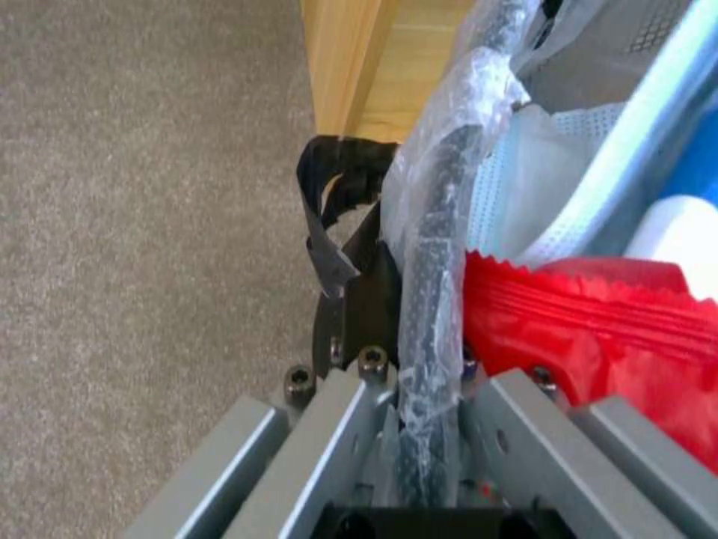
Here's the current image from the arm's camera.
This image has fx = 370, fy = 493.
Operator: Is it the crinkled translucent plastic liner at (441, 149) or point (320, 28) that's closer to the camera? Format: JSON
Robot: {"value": "crinkled translucent plastic liner at (441, 149)"}
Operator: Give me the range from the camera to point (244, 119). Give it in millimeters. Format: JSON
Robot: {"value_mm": 464}
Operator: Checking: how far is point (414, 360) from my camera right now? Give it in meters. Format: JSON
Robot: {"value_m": 0.095}
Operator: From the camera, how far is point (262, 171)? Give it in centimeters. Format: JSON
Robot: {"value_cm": 45.5}
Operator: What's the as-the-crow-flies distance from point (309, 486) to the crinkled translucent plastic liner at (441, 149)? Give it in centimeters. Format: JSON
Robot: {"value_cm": 8.0}
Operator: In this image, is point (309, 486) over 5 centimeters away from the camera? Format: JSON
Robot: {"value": true}
